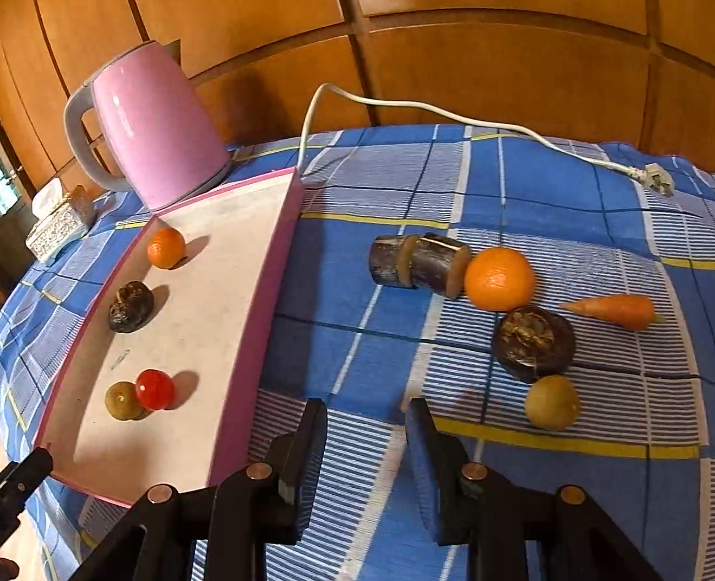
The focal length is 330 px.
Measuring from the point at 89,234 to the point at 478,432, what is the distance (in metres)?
0.76

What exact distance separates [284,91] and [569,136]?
0.41m

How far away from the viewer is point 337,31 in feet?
1.14

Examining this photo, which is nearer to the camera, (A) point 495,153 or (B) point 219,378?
(B) point 219,378

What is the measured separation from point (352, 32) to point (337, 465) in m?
0.47

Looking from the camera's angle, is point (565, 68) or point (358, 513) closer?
point (358, 513)

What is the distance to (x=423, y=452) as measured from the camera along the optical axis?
0.08 metres

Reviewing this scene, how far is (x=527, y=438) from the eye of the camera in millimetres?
129

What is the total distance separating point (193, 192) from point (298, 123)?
19.5 centimetres

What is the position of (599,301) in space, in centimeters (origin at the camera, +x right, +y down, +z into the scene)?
(14.2, 0.3, 16.0)

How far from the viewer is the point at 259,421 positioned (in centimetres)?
16.3

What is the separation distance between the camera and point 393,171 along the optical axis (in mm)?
322

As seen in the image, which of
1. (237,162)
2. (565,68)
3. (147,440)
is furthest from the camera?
(237,162)

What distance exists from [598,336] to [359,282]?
0.515 ft

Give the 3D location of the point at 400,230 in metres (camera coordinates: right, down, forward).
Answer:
(0.033, -0.047, 0.255)

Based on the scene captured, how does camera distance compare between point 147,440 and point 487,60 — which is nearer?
point 147,440

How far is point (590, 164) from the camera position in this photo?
9.44 inches

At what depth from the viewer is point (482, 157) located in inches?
12.10

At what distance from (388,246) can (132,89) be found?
1.238ft

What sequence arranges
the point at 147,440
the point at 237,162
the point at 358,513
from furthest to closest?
the point at 237,162, the point at 147,440, the point at 358,513

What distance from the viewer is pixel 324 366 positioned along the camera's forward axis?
18.1 cm

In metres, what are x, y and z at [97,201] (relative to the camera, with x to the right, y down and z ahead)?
(-0.730, -0.267, 0.705)

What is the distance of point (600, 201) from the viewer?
22.5cm
